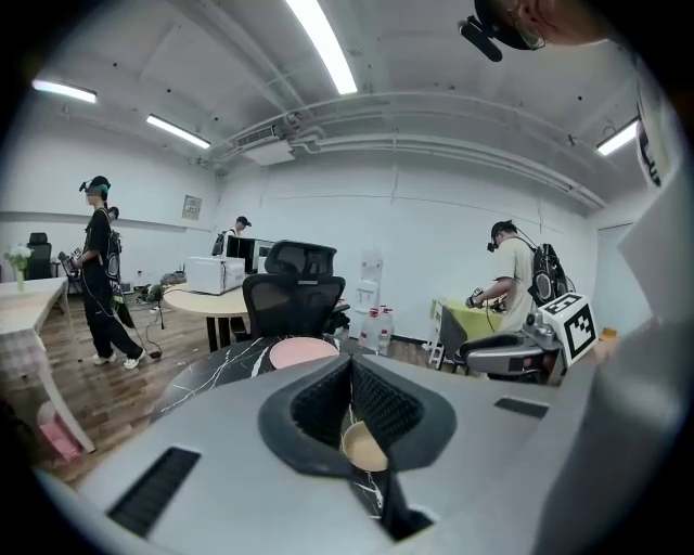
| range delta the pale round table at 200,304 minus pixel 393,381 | 0.7 m |
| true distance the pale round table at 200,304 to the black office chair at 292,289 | 0.7 m |
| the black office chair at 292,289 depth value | 0.7 m |
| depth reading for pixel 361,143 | 1.9 m |
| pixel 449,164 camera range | 2.0 m |
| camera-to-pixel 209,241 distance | 3.5 m |
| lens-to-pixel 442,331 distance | 1.4 m |
